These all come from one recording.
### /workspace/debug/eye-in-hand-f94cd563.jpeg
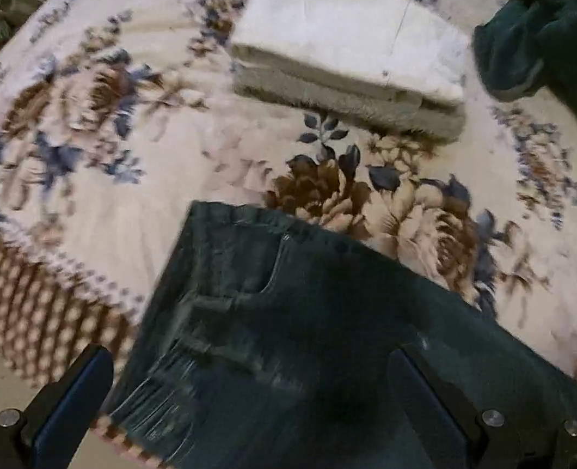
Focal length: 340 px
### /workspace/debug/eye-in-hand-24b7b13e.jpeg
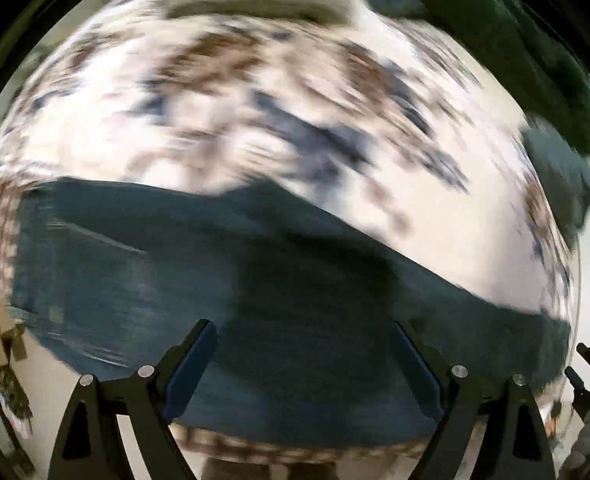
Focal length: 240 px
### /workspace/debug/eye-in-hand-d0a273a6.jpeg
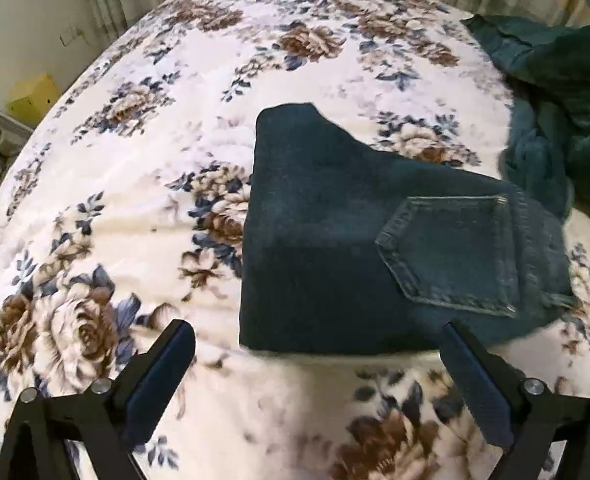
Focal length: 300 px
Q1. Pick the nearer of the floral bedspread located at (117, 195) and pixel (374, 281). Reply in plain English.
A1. That's pixel (374, 281).

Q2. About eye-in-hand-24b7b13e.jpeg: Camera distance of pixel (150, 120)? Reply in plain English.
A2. It's about 216 mm away.

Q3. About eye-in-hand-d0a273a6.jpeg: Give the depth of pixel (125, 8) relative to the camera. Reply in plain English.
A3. Maybe 1180 mm.

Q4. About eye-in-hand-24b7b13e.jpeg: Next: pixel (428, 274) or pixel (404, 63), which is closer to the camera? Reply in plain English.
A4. Should be pixel (428, 274).

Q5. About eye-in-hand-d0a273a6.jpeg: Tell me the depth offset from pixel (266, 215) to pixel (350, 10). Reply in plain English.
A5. 479 mm more distance.

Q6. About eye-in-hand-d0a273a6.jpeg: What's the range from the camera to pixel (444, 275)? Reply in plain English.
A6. 235 mm from the camera.

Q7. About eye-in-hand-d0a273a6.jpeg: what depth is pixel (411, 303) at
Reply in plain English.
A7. Estimated at 228 mm.

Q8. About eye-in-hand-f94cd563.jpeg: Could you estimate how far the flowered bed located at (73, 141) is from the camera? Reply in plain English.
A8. Its depth is about 468 mm.

